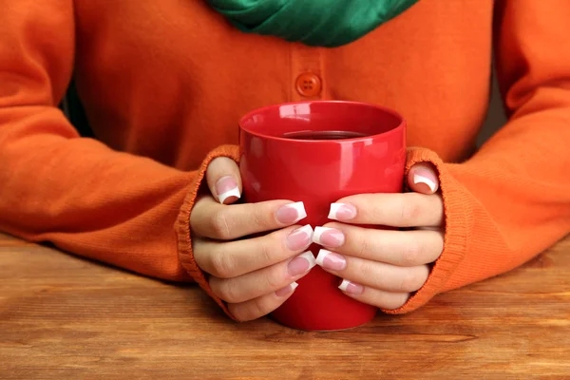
> How big is the red ceramic mug at (319,180) along its longest side?
11.9 centimetres
> Not the length, the width: how wide is the red ceramic mug at (319,180)?
8.2 centimetres
> The red ceramic mug at (319,180) is how far from the camera?
46.7 centimetres
